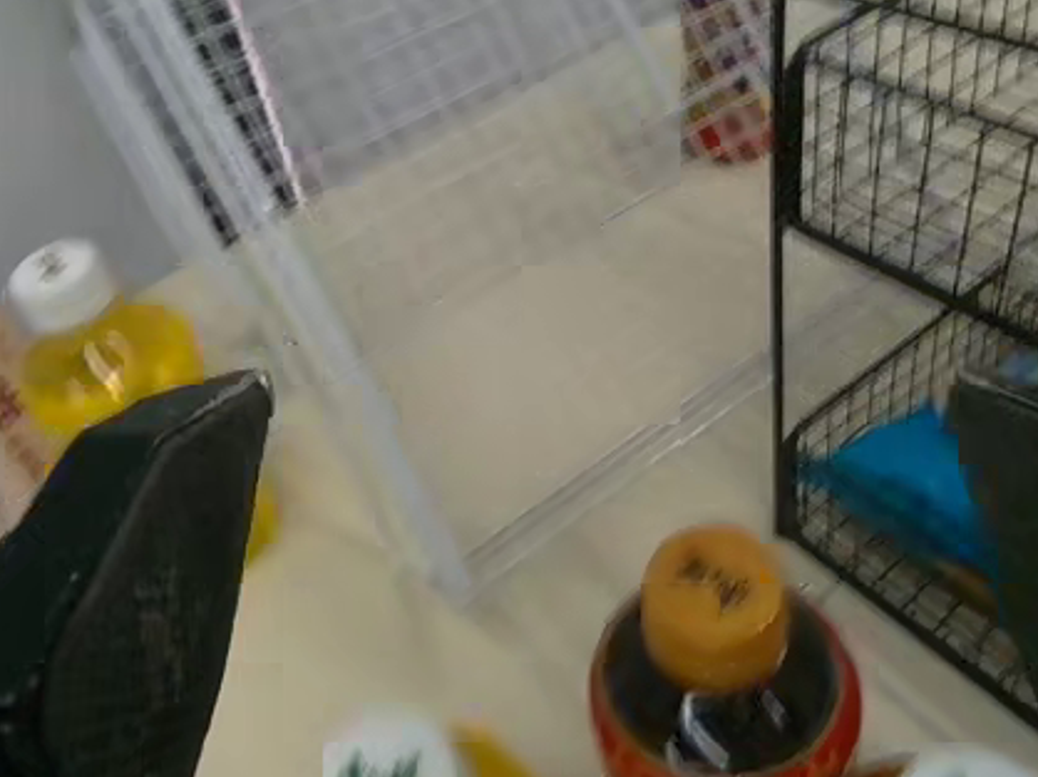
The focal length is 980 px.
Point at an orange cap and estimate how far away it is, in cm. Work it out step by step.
Pixel: (716, 609)
Endpoints: (715, 525), (715, 691)
Size in pixels = 691 − 525 = 166 px
True size ≈ 3.3 cm
Distance = focal length × true size / size in pixels = 980 × 3.3 / 166 = 19.5 cm
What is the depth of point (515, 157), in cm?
61.8
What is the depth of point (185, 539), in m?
0.08
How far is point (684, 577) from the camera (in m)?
0.20
